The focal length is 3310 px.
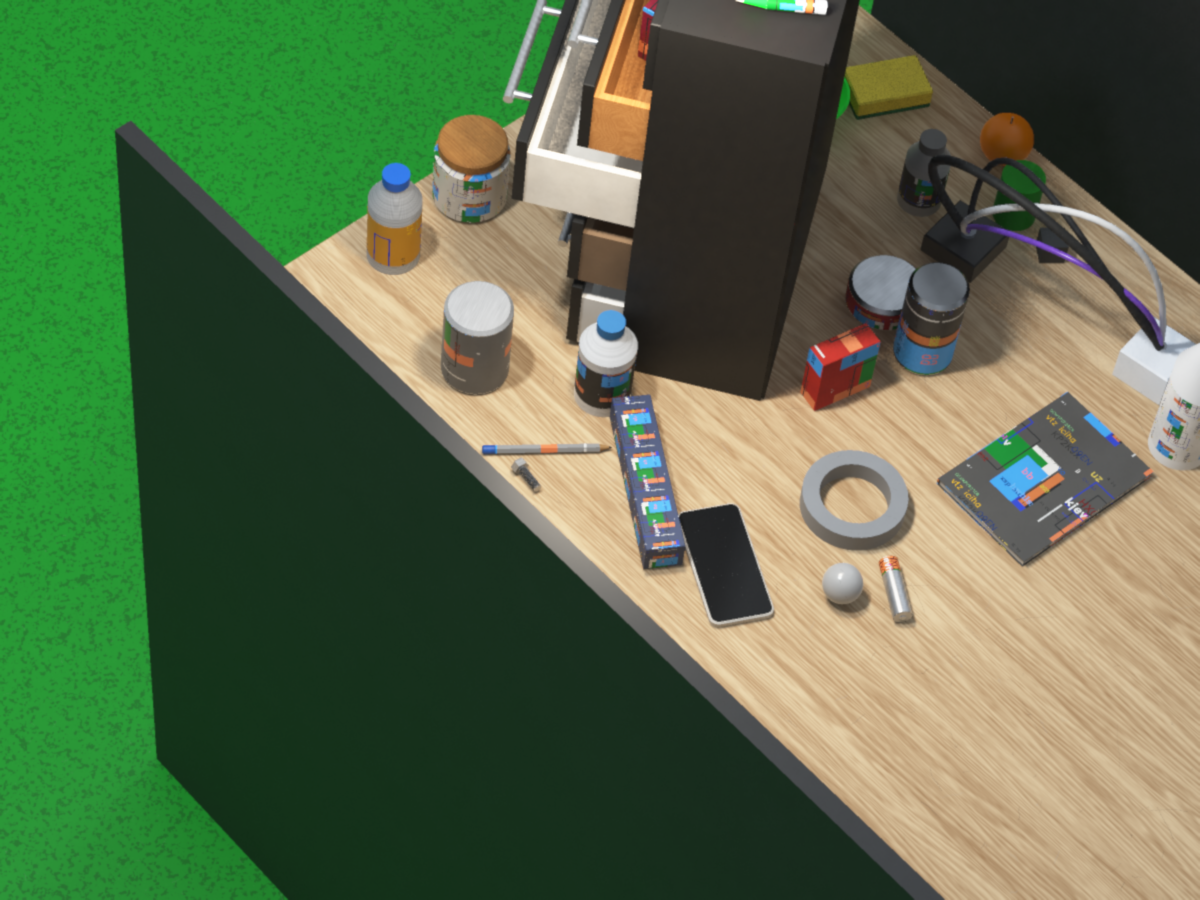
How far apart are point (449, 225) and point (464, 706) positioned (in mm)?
606

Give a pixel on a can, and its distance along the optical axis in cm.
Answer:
(878, 290), 363.4 cm

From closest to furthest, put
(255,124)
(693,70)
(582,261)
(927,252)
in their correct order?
(693,70) < (582,261) < (927,252) < (255,124)

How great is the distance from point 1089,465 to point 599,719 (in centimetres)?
71.4

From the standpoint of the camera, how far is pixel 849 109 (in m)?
3.83

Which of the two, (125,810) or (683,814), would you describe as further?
(125,810)

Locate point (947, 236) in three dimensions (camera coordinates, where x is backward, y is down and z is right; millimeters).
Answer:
(-3693, -238, 388)

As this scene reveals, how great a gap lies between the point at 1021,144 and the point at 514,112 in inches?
52.39

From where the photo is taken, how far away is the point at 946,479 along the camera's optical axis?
11.555 ft

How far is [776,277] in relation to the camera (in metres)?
3.41

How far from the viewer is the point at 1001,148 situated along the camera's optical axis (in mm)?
3761

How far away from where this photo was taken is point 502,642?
3.20m

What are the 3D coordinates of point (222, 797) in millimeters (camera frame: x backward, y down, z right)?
(-4125, 433, -471)

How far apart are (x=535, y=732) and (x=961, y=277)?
70.5 centimetres

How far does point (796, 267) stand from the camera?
3.59 metres

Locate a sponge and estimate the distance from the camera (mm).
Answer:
(888, 87), 3820 mm

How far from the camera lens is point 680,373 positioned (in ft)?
11.72

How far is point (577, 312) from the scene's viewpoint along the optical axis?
355.2cm

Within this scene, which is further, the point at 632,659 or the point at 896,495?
the point at 896,495
